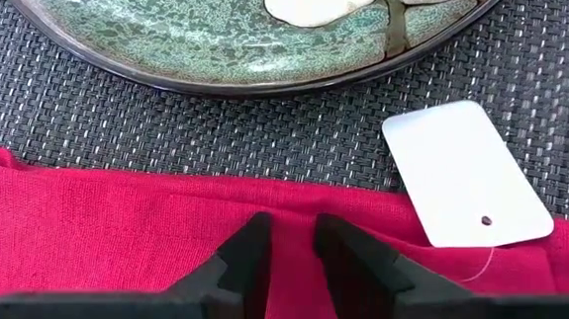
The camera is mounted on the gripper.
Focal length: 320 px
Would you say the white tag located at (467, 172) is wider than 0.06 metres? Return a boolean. False
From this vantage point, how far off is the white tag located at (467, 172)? 0.104 metres.
